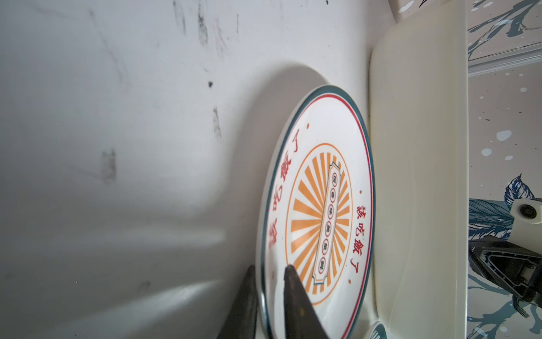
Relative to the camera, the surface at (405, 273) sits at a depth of 230 millimeters.
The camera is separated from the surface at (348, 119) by 160 millimeters.
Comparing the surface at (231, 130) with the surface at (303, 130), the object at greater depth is the surface at (303, 130).
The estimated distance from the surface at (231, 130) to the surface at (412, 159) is 217 millimeters.
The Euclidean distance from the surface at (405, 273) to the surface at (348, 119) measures 199 millimeters.
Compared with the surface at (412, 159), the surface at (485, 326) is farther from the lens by 461 millimeters.
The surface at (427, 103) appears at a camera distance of 197 millimeters.
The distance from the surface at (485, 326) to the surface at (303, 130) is 1081 millimeters.
